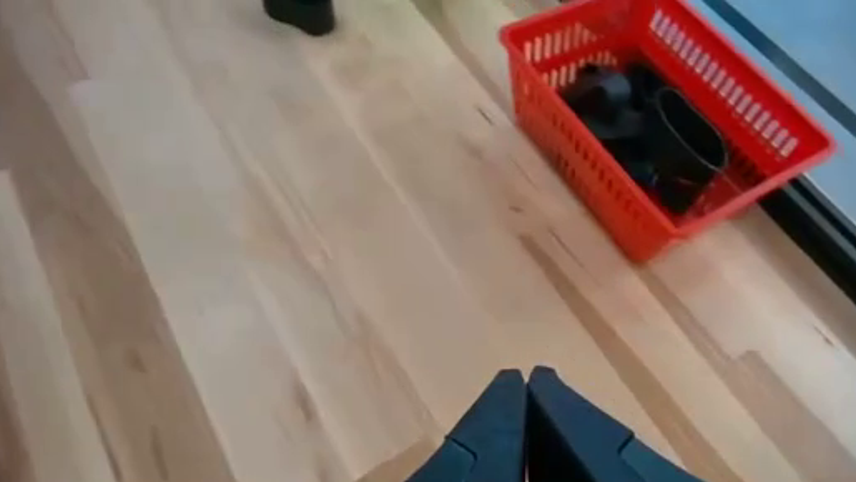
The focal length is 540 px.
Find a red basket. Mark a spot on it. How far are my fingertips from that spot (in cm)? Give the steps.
Where the fingertips would meet: at (531, 391), depth ≈ 10.9 cm
Red basket: at (604, 32), depth ≈ 32.9 cm
Forward = object depth - fingertip depth = 32.9 - 10.9 = 22.0 cm
Right of the fingertips ≈ 6.6 cm
Down from the fingertips ≈ -18.2 cm
Distance = √(forward² + right² + down²) = √(22.0² + 6.6² + (-18.2)²) = 29.3 cm
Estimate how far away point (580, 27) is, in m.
0.314
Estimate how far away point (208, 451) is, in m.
0.240
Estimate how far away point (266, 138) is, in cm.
31.7
